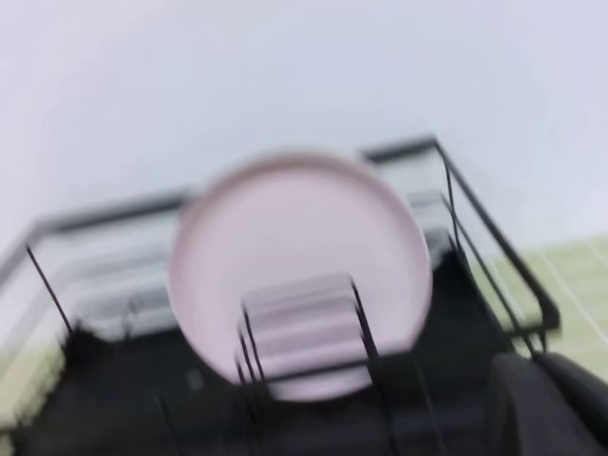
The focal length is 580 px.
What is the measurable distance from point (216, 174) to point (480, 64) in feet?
0.847

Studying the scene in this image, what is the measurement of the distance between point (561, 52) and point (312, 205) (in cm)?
28.0

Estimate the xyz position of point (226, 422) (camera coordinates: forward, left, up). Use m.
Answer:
(0.449, 0.052, -0.137)

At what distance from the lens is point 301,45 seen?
49.8 centimetres

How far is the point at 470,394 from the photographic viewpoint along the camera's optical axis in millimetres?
423

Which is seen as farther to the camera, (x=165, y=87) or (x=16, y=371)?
(x=16, y=371)

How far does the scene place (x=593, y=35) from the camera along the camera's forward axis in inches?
19.59

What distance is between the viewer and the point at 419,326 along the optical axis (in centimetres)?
40.6

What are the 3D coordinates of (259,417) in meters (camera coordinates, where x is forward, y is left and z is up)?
(0.442, 0.026, -0.131)

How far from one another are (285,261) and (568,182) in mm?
319

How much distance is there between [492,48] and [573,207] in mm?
184

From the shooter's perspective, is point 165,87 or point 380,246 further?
point 165,87

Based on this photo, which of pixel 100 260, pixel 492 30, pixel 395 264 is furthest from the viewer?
pixel 100 260

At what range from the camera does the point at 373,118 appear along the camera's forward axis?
53.1cm

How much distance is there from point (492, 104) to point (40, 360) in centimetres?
52.4

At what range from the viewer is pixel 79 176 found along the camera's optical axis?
55.3 cm

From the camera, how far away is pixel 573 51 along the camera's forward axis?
504 mm

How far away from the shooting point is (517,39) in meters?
0.499

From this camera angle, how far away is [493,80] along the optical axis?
516mm

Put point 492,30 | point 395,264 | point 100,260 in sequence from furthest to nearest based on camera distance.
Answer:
point 100,260
point 492,30
point 395,264

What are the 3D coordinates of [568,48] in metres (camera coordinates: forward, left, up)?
(0.503, -0.237, 0.169)

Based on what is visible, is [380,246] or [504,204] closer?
[380,246]

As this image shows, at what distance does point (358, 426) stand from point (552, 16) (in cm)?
37.2
